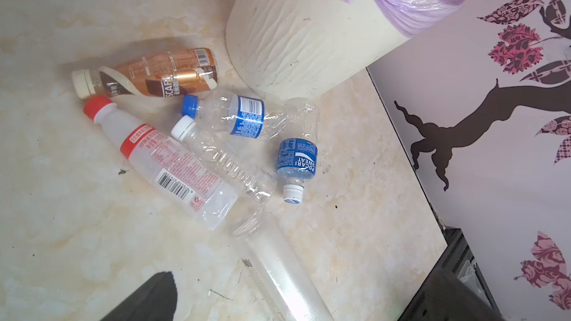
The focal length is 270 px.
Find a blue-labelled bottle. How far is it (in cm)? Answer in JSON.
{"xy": [296, 160], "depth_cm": 41.1}
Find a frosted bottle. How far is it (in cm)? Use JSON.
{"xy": [270, 260], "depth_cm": 34.4}
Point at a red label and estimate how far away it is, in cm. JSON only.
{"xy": [126, 149], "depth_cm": 31.2}
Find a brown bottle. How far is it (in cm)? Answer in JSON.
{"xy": [166, 74], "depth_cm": 34.4}
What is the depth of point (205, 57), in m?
0.37
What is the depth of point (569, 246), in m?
0.54
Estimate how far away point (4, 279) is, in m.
0.25
